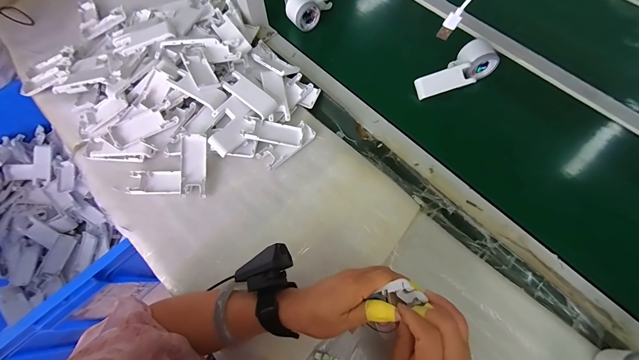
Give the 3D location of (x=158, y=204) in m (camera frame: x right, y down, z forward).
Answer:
(-0.258, 0.040, 0.447)

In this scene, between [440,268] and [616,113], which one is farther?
[616,113]

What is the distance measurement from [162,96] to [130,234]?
0.774 feet

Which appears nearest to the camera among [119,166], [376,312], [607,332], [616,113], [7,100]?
[376,312]

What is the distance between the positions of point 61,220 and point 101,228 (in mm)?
93

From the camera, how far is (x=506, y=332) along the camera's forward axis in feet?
1.23

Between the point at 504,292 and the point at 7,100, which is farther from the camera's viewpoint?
the point at 7,100

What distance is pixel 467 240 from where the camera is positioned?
42.8 cm

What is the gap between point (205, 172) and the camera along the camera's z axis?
1.508 feet

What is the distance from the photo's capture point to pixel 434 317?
0.884 feet

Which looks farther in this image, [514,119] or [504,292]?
[514,119]

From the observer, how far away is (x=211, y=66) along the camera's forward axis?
0.50 metres

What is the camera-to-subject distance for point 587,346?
369mm

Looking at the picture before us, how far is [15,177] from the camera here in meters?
0.66

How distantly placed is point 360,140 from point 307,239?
0.20 metres

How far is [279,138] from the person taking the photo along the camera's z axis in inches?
18.83

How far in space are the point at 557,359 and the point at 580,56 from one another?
0.67m

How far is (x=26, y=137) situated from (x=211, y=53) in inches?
21.70

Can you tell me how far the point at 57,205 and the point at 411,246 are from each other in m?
0.78

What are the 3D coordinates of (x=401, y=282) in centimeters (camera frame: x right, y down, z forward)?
(8.3, 10.4, 28.5)

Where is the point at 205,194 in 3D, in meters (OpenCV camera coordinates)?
(-0.184, 0.024, 0.450)

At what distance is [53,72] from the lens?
1.751 feet

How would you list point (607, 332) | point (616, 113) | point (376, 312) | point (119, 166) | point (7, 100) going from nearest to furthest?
point (376, 312), point (607, 332), point (119, 166), point (616, 113), point (7, 100)
